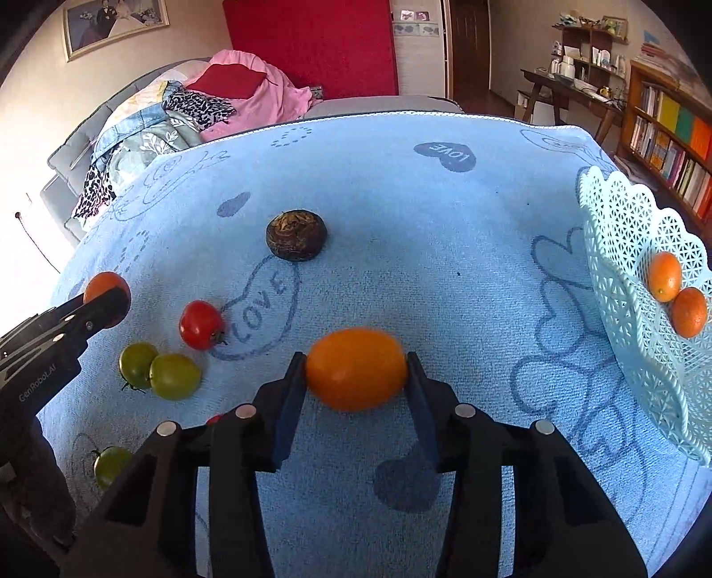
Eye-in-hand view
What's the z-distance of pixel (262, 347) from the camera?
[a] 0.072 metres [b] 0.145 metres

[b]

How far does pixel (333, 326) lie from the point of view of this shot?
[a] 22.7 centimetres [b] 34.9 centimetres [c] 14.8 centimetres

[c]

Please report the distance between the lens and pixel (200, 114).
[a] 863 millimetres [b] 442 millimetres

[a]

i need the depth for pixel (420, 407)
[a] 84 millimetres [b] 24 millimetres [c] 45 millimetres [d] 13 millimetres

[a]

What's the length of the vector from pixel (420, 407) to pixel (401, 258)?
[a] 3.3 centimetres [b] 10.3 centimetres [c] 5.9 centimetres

[b]

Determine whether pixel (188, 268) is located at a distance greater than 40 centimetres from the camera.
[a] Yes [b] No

[b]

